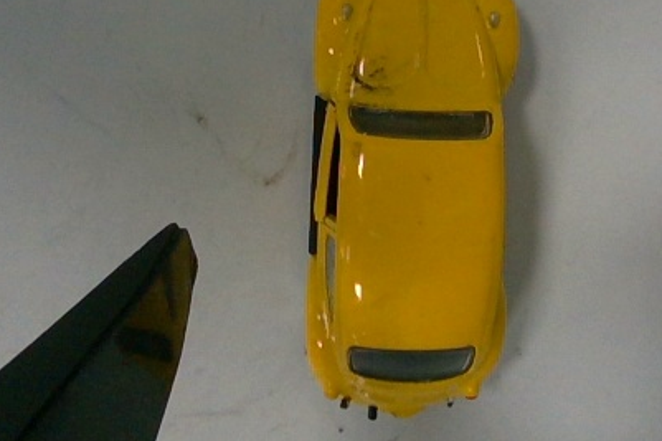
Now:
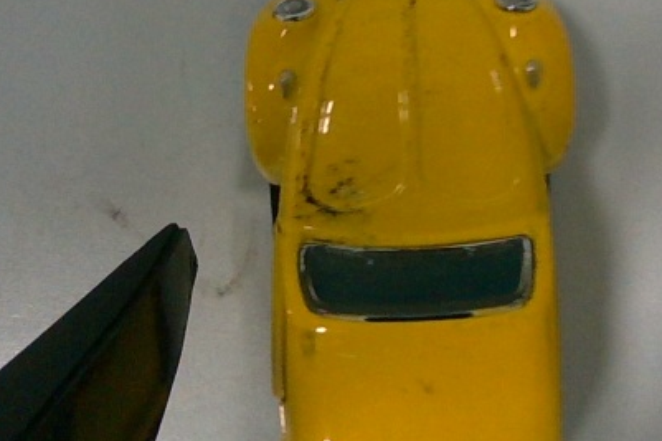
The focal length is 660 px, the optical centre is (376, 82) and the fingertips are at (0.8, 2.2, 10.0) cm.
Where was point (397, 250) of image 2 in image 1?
[409, 111]
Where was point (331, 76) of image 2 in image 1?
[374, 8]
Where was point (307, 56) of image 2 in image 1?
out of view
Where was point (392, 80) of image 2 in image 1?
[411, 13]
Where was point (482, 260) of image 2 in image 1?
[461, 119]
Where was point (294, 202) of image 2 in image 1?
[346, 81]
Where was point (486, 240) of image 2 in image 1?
[463, 111]
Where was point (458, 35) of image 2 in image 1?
out of view
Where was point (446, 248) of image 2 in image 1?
[439, 113]
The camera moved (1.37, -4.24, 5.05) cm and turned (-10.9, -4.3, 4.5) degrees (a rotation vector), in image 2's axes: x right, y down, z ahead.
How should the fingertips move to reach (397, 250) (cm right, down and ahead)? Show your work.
Match in image 1: (409, 111)
Lens distortion: small
Corrected for the turn = (409, 111) rotated by (10.9, 4.3, -4.5) degrees = (457, -20)
Disparity in y = -20 − 250 = -270 px
Pixels from centre = -20 − 82 = -102 px
Depth = (focal length × move down − pixels from centre × move ahead) / disparity = (660 × (-4.24) − (-102) × 5.05) / (-270) = (-2798.4 − (-515.1)) / (-270) = -2283.3 / (-270) = 8.5 cm
Right of the camera = (x − centre x) × depth / focal length = (397 − 376) × 8.5 / 660 = 0.3 cm
Down from the camera = (y − centre y) × depth / focal length = (250 − 82) × 8.5 / 660 = 2.2 cm
From the fingertips = (right, down, depth) − fingertips = (0.3, 2.2, 8.5) − (0.8, 2.2, 10.0) = (-0.5, 0.0, -1.5) cm
Between the fingers? yes
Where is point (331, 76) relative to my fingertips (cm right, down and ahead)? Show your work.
Match in image 1: (374, 8)
Lens distortion: small
Corrected for the turn = (374, 8) rotated by (10.9, 4.3, -4.5) degrees = (413, -125)
Disparity in y = -125 − 76 = -201 px
Pixels from centre = -125 − 82 = -207 px
Depth = (focal length × move down − pixels from centre × move ahead) / disparity = (660 × (-4.24) − (-207) × 5.05) / (-201) = (-2798.4 − (-1045.35)) / (-201) = -1753.05 / (-201) = 8.7 cm
Right of the camera = (x − centre x) × depth / focal length = (331 − 376) × 8.7 / 660 = -0.6 cm
Down from the camera = (y − centre y) × depth / focal length = (76 − 82) × 8.7 / 660 = -0.1 cm
From the fingertips = (right, down, depth) − fingertips = (-0.6, -0.1, 8.7) − (0.8, 2.2, 10.0) = (-1.4, -2.3, -1.3) cm
Between the fingers? no
